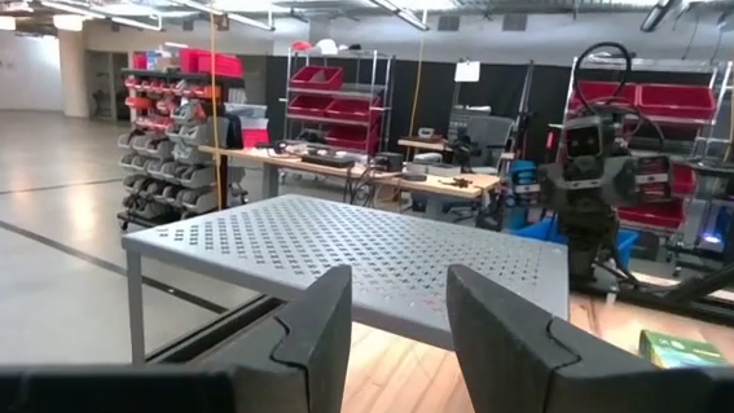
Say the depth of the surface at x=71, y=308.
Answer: The camera is 205.9cm from the surface at x=71, y=308.
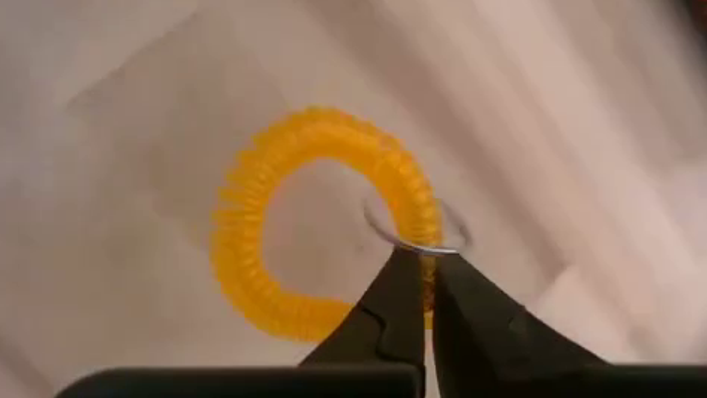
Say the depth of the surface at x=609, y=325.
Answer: The camera is 19.5cm from the surface at x=609, y=325.
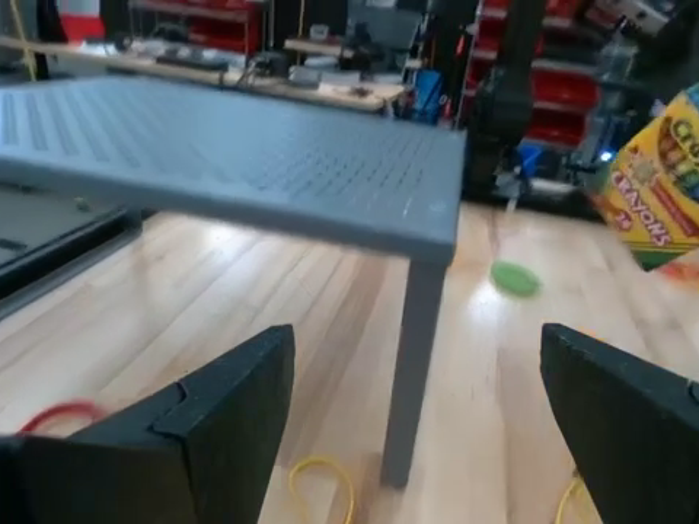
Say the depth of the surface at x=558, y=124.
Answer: The camera is 392.4cm from the surface at x=558, y=124.
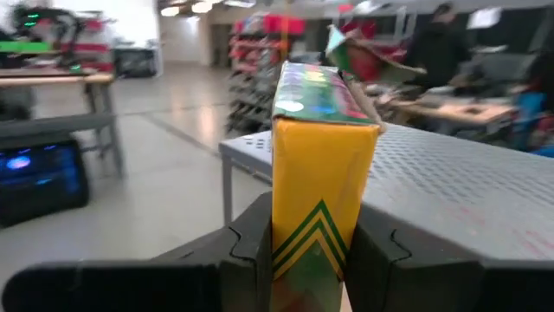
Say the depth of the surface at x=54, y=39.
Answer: The camera is 223.1cm from the surface at x=54, y=39.
